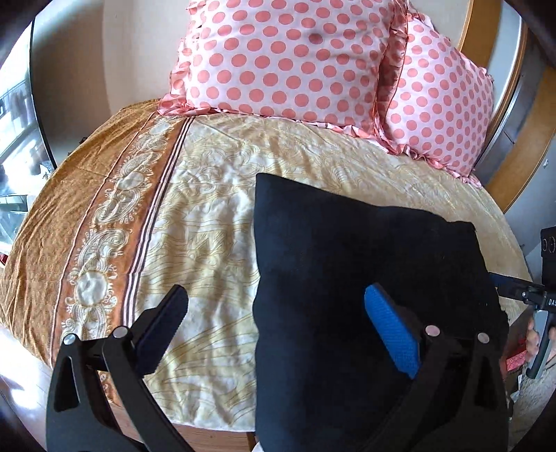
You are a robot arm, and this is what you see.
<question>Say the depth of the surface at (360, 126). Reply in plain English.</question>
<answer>The surface at (360, 126) sits about 0.419m away.</answer>
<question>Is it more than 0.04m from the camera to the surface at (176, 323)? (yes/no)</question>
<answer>yes</answer>
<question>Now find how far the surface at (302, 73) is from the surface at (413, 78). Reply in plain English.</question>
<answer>Best guess: 0.291m.</answer>
